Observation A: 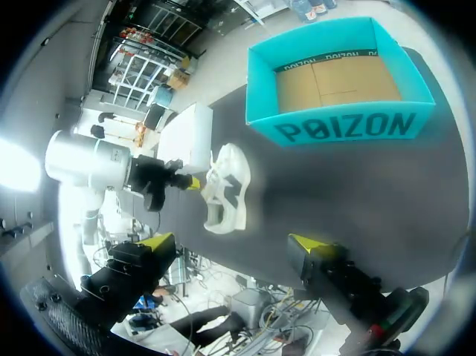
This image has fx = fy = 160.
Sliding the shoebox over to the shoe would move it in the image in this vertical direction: down.
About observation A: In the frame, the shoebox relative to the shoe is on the right.
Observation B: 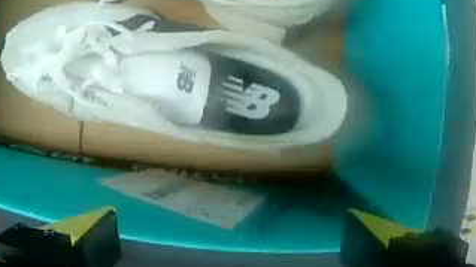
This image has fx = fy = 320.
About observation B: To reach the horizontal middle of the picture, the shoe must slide right.
